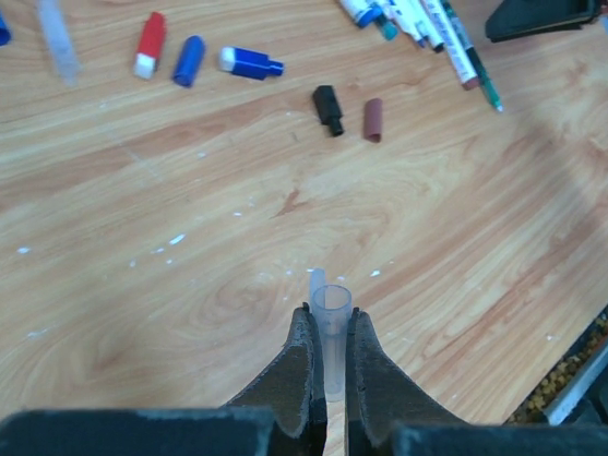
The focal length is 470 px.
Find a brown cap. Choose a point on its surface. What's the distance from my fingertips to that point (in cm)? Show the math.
Where the fingertips would meet: pixel (338, 321), depth ≈ 14.9 cm
Brown cap: pixel (373, 106), depth ≈ 33.9 cm
Forward = object depth - fingertip depth = 33.9 - 14.9 = 19.0 cm
Right of the fingertips ≈ 2.4 cm
Down from the fingertips ≈ -13.2 cm
Total distance = √(forward² + right² + down²) = √(19.0² + 2.4² + (-13.2)²) = 23.3 cm
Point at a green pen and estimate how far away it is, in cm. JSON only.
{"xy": [489, 90], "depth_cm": 41.5}
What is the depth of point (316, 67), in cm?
33.3
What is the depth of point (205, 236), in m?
0.263
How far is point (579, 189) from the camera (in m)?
0.448
